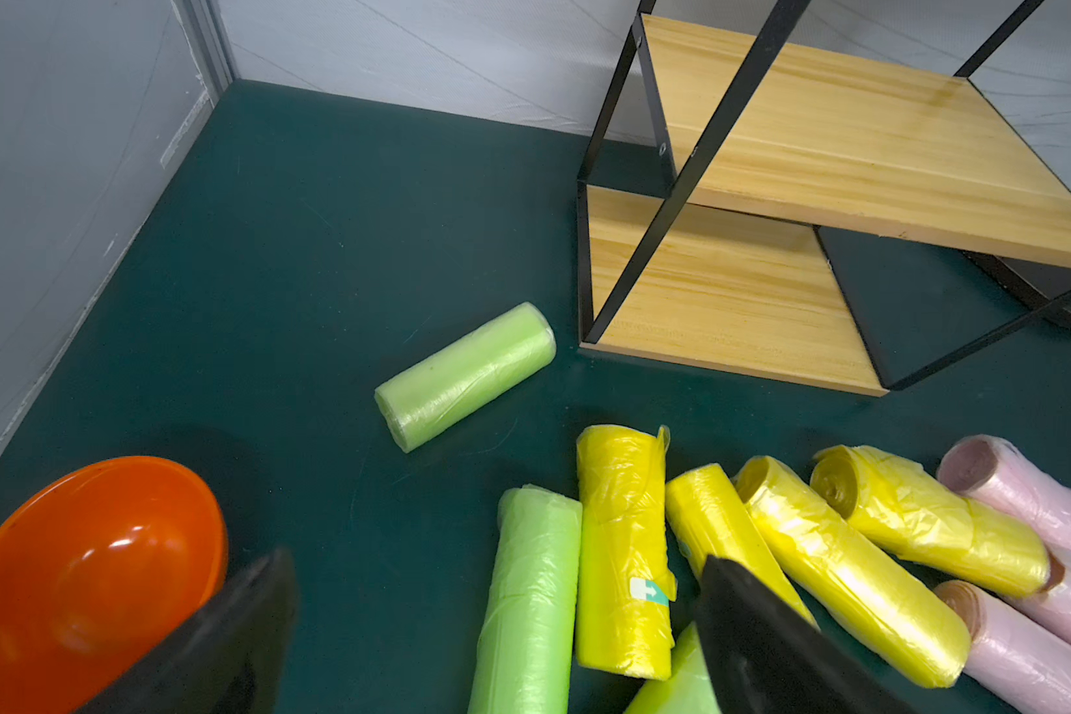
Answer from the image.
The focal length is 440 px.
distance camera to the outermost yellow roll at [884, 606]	268 mm
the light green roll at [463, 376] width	48 mm
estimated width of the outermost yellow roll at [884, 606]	49 mm
